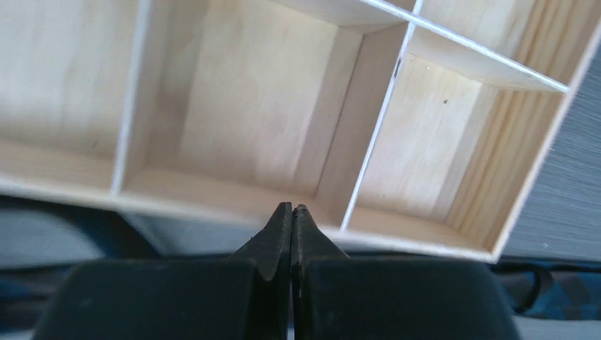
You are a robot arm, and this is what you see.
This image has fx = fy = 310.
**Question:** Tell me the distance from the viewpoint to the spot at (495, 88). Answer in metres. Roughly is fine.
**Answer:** The camera is 0.21 metres from the spot at (495, 88).

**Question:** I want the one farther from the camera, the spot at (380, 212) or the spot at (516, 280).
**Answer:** The spot at (516, 280) is the farther one.

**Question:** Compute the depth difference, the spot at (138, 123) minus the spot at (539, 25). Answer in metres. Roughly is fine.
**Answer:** I'd say -0.05 metres.

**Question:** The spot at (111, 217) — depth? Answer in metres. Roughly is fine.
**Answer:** Approximately 0.18 metres.

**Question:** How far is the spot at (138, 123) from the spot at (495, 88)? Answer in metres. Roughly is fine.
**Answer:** About 0.22 metres.

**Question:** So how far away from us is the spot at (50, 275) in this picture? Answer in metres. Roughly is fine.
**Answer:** About 0.18 metres from the camera.

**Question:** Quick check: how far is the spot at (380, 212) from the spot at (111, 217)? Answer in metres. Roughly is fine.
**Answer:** Best guess: 0.17 metres.

